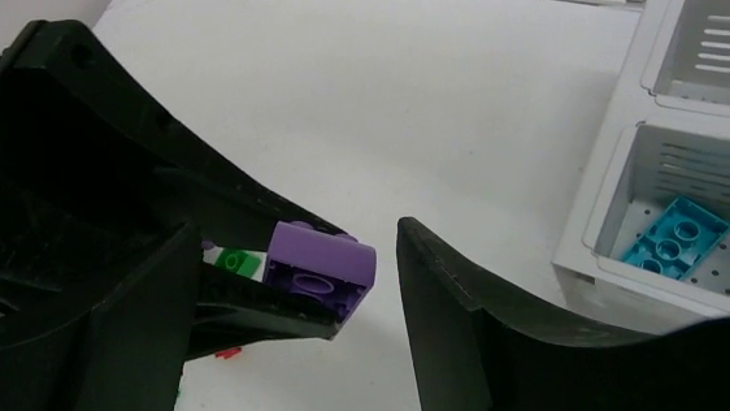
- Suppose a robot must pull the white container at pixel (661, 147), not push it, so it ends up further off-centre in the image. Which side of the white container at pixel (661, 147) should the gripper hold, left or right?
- right
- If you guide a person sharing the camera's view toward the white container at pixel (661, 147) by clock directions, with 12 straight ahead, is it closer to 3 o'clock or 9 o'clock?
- 3 o'clock
